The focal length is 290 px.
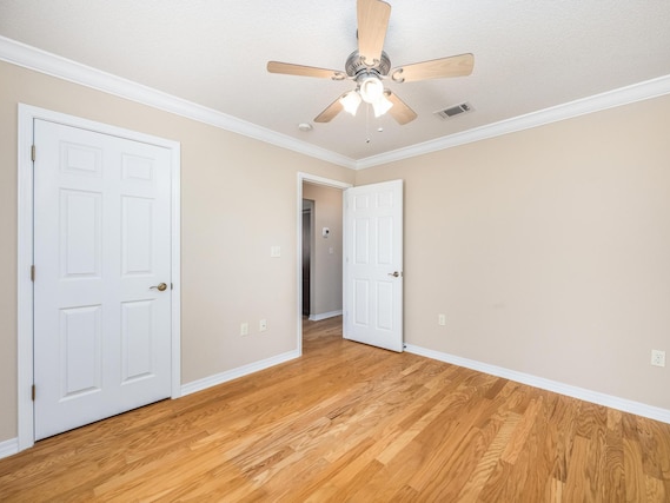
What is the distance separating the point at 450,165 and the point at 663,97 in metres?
1.60

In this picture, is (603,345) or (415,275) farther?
(415,275)

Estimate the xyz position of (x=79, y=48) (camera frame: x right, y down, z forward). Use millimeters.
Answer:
(-1558, -1240, 1864)

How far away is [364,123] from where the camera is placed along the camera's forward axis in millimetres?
2812

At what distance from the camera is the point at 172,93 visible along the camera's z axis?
238cm

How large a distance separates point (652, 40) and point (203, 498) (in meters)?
3.50

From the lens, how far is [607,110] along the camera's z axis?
2255 mm

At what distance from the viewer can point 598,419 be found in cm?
207

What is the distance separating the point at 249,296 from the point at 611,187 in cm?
328

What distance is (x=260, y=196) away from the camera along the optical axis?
10.1 ft

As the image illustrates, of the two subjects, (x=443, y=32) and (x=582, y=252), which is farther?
(x=582, y=252)

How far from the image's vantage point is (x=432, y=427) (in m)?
2.03

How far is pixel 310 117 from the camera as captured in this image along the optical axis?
2.72 m

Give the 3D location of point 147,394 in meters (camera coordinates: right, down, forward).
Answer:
(-1.47, 1.12, 2.38)

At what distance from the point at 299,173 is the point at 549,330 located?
2929 millimetres

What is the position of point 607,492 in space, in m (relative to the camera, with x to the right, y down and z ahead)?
(1.40, 1.24, 1.46)

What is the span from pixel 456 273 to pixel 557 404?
1.38 metres

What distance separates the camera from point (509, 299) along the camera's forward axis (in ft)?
9.05

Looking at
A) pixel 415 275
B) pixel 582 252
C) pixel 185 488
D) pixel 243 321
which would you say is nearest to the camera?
pixel 185 488

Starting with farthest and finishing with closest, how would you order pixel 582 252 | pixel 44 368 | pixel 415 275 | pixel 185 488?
pixel 415 275
pixel 582 252
pixel 44 368
pixel 185 488

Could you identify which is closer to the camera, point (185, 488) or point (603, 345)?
point (185, 488)

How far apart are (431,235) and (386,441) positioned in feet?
7.13

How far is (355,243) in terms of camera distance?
3.92 metres
